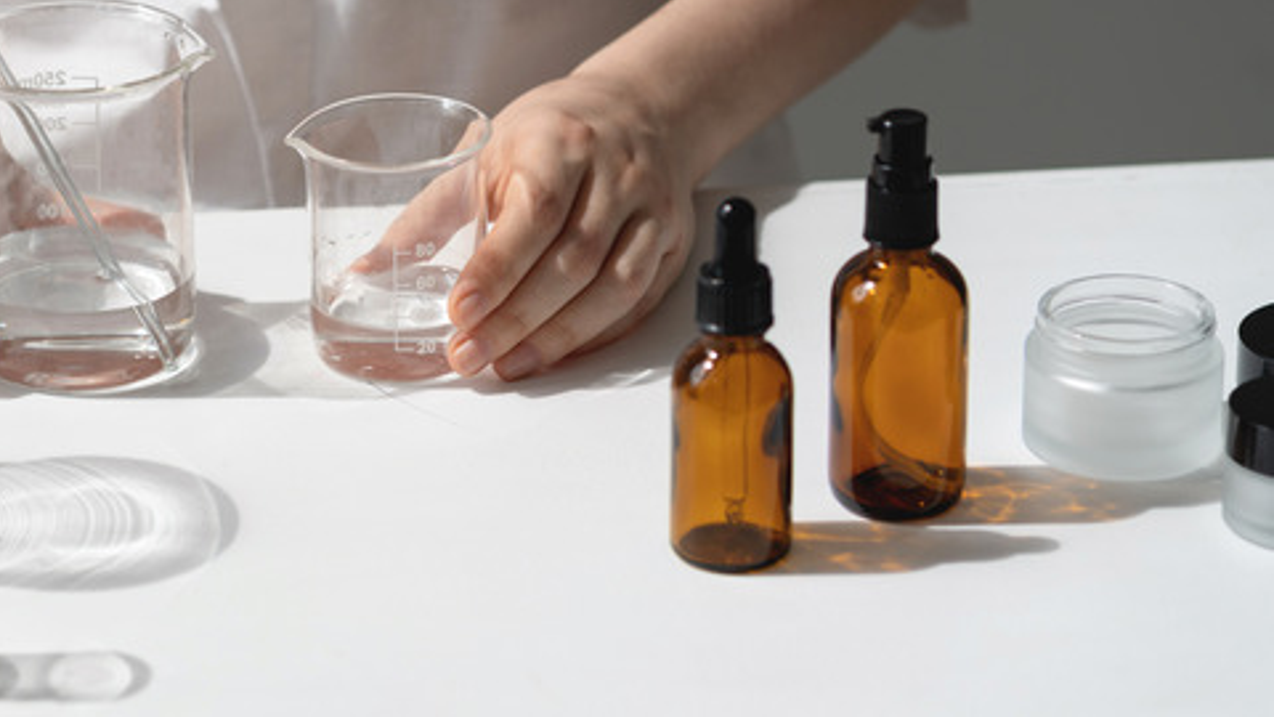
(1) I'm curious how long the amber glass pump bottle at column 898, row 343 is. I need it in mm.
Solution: 110mm
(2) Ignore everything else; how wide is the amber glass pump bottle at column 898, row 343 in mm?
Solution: 36mm
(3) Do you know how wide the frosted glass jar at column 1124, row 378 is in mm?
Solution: 56mm
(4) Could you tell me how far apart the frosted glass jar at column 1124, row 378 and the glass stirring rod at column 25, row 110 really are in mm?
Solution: 315mm
